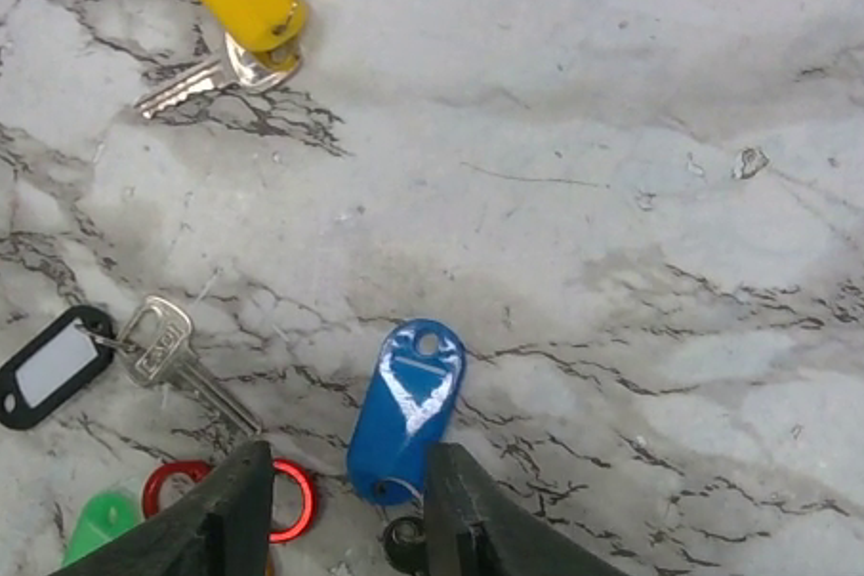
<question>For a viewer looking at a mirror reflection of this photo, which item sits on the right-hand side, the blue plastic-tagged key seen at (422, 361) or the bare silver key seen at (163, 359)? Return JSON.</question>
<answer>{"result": "the bare silver key"}</answer>
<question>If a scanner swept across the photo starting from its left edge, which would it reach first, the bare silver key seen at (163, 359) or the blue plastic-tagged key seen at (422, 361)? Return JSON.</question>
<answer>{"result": "the bare silver key"}</answer>
